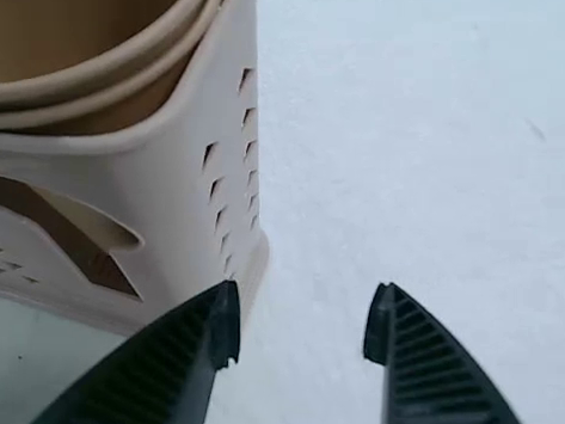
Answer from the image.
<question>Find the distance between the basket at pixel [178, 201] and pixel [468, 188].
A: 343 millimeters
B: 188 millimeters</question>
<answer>B</answer>
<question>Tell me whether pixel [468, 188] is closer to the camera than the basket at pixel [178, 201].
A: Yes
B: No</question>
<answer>B</answer>
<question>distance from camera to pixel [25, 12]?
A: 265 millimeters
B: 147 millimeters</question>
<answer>B</answer>
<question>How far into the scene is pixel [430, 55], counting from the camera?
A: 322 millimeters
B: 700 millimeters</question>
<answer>A</answer>
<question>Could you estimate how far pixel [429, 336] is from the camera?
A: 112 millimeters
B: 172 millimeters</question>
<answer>A</answer>
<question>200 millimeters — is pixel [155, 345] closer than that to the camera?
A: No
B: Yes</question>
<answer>B</answer>
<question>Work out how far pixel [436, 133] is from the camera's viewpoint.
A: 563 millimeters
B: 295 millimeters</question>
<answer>B</answer>
